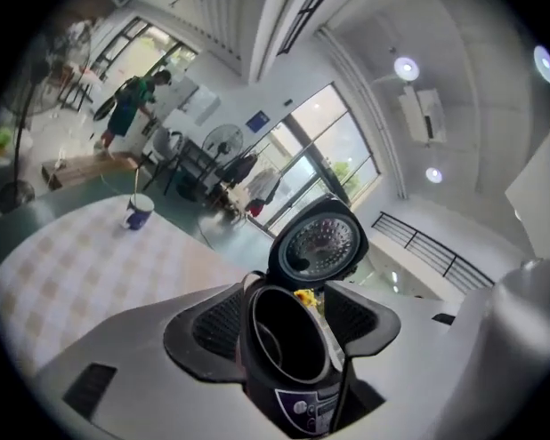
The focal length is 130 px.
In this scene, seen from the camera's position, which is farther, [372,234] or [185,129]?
[372,234]

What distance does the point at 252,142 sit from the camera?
103.15 inches

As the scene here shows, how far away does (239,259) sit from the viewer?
2.05 m

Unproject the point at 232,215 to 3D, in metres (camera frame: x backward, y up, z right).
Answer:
(-2.915, 0.097, -0.928)

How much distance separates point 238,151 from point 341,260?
2895 mm

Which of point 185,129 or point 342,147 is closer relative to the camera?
point 185,129

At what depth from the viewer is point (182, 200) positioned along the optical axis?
191.9cm

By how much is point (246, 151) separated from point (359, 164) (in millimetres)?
3579

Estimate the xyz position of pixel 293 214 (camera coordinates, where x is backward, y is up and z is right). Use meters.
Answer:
(-3.934, 0.157, 0.536)

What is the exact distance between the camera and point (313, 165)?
3.44 m

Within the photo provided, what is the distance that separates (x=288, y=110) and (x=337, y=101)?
5.450 ft

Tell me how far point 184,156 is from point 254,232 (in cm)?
232.0

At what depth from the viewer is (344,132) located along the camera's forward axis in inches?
126.44

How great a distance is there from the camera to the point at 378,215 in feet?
14.87

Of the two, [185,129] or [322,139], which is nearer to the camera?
[185,129]

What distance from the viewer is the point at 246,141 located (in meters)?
2.59

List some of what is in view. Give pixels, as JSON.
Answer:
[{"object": "cooker", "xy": [291, 364]}]

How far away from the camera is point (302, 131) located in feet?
9.67
